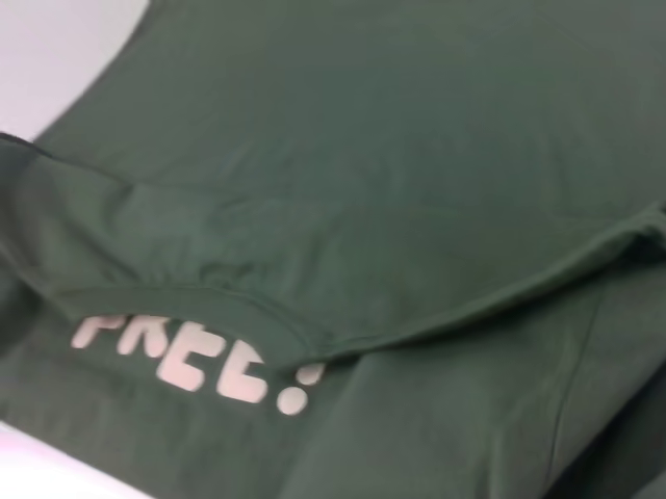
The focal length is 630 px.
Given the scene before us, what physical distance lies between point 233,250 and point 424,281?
0.389 feet

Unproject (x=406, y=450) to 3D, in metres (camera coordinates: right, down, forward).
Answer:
(0.027, 0.081, 0.258)

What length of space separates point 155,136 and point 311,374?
260 mm

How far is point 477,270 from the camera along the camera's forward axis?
30.0 centimetres

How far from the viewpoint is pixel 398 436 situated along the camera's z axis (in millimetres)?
262

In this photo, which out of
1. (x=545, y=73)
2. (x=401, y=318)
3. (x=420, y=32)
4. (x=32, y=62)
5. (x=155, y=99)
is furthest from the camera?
(x=32, y=62)

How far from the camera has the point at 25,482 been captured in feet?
1.064

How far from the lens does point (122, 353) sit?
355 millimetres

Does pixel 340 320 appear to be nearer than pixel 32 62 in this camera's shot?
Yes

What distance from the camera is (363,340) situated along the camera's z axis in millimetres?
298

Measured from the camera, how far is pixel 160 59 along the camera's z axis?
54.6 cm

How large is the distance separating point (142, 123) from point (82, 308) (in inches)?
6.86

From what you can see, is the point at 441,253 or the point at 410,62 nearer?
the point at 441,253

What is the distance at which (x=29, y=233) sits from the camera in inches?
17.63

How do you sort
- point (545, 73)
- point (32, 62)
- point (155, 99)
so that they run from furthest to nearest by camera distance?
point (32, 62) → point (155, 99) → point (545, 73)

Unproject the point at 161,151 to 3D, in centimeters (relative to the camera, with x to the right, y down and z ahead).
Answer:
(-12.9, -7.3, 46.0)

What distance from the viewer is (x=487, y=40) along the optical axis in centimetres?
39.4

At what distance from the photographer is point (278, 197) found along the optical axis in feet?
1.247

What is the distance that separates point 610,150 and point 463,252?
88 millimetres

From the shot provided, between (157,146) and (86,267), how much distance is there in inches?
4.33

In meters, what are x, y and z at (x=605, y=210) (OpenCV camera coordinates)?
(0.123, -0.019, 0.295)

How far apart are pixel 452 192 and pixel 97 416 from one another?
0.220 metres

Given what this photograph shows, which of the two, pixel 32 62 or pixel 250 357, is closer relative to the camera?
pixel 250 357
